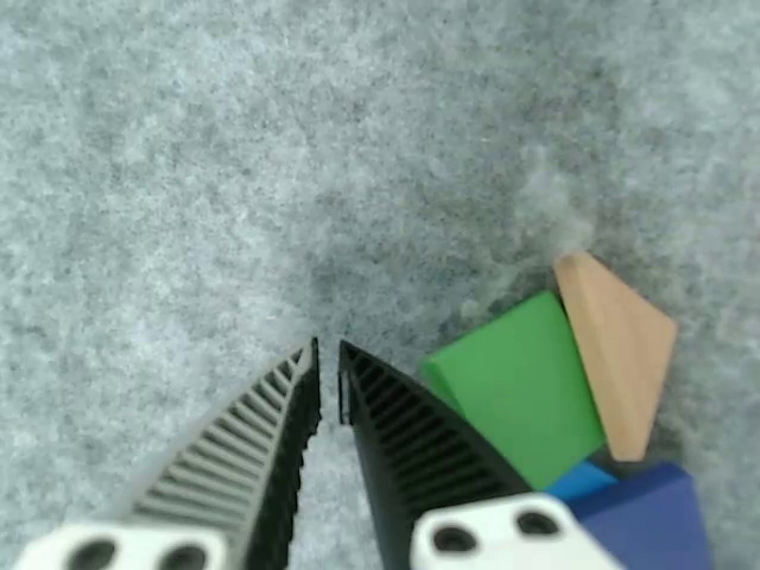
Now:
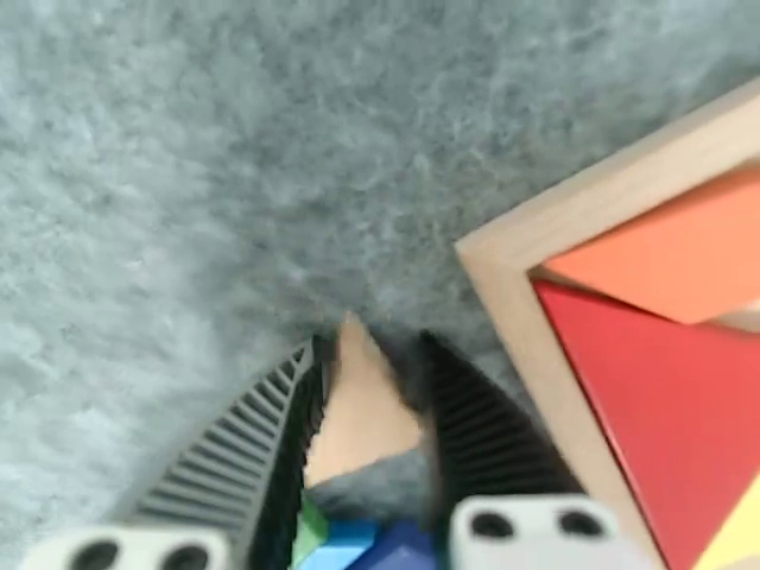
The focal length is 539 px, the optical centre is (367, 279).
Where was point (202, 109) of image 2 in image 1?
[593, 34]
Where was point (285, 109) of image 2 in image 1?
[657, 52]
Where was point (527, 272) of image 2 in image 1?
out of view
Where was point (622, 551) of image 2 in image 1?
on the gripper
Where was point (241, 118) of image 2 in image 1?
[621, 49]
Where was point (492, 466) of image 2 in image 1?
on the gripper
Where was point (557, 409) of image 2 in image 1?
out of view
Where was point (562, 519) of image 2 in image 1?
on the gripper
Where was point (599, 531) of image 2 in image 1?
on the gripper
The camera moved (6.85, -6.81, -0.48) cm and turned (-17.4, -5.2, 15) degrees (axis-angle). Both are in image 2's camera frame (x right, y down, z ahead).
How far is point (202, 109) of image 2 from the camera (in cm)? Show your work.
Match in image 1: (593, 34)
Lens distortion: small
Corrected for the turn = (593, 34) rotated by (17.4, 5.2, -15) degrees = (599, -301)
Parallax in y = -301 - 109 = -410 px
Pixels from centre = -301 - 279 = -580 px
Depth = (focal length * move down - pixels from centre * move ahead) / parallax = (539 * (-6.81) - (-580) * (-0.48)) / (-410) = (-3670.59 - 278.4) / (-410) = -3948.99 / (-410) = 9.6 cm
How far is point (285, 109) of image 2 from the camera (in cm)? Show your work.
Match in image 1: (657, 52)
Lens distortion: small
Corrected for the turn = (657, 52) rotated by (17.4, 5.2, -15) degrees = (688, -304)
Parallax in y = -304 - 109 = -413 px
Pixels from centre = -304 - 279 = -583 px
Depth = (focal length * move down - pixels from centre * move ahead) / parallax = (539 * (-6.81) - (-583) * (-0.48)) / (-413) = (-3670.59 - 279.84) / (-413) = -3950.43 / (-413) = 9.6 cm
